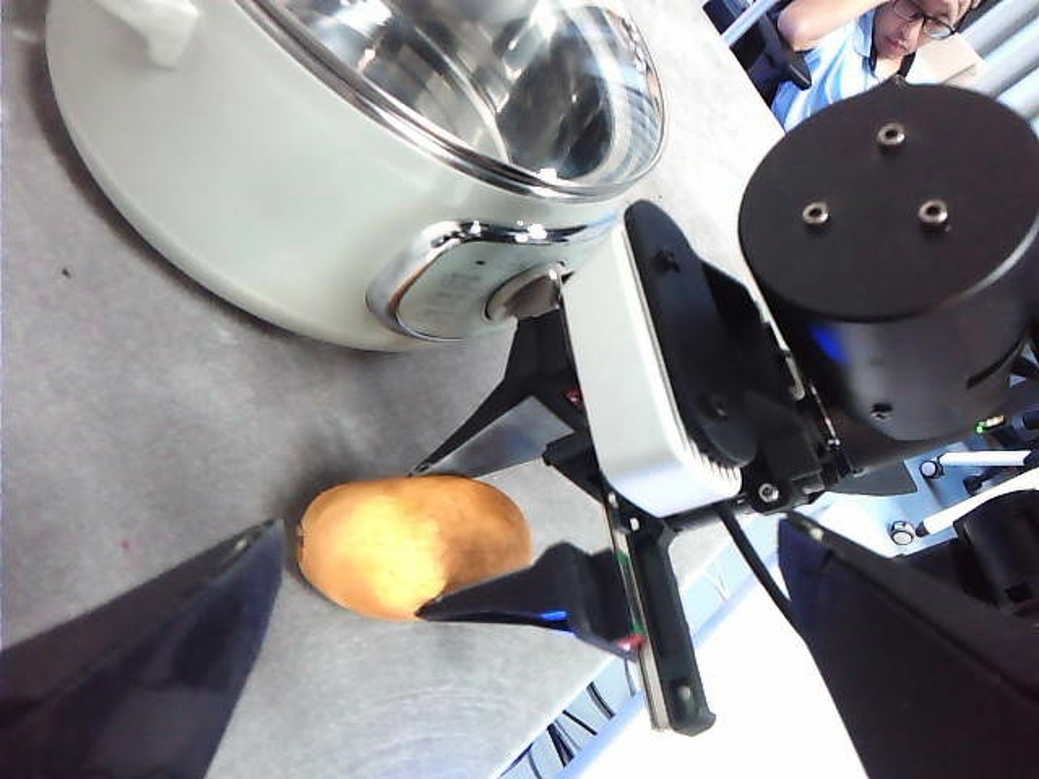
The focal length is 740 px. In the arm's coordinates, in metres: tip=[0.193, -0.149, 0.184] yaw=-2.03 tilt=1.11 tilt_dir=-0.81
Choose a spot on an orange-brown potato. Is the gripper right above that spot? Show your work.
Orange-brown potato: at (387, 544)
Where the gripper would land: (229, 731)
Gap right in the image ≈ 0.023 m
Gap up in the image ≈ 0.053 m
Image right, in the arm's axes = (cos(yaw), sin(yaw)) = (cos(-2.03), sin(-2.03)) = (-0.443, -0.896)
Image up, in the arm's axes = (-sin(yaw), cos(yaw)) = (0.896, -0.443)
Move = gap right · image right + gap up · image up = 0.023 · (-0.443, -0.896) + 0.053 · (0.896, -0.443) = (0.037, -0.044) m
Target = tip + move = (0.193, -0.149) + (0.037, -0.044) = (0.230, -0.193) m
Distance to move = √(0.037² + (-0.044)²) = 0.057 m
Lined up (within 0.02 m)? 0.057 ≥ 0.02, so no
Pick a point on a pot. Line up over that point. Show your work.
Pot: at (354, 166)
Where the gripper would land: (229, 731)
Gap right in the image ≈ -0.032 m, ignoring height (the point only appears right of the landing spot because of the viewpoint)
Gap up in the image ≈ 0.147 m
Image right, in the arm's axes = (cos(yaw), sin(yaw)) = (cos(-2.03), sin(-2.03)) = (-0.443, -0.896)
Image up, in the arm's axes = (-sin(yaw), cos(yaw)) = (0.896, -0.443)
Move = gap right · image right + gap up · image up = -0.032 · (-0.443, -0.896) + 0.147 · (0.896, -0.443) = (0.146, -0.036) m
Target = tip + move = (0.193, -0.149) + (0.146, -0.036) = (0.339, -0.185) m
Distance to move = √(0.146² + (-0.036)²) = 0.150 m
Already lined up (within 0.02 m)? 0.150 ≥ 0.02, so no
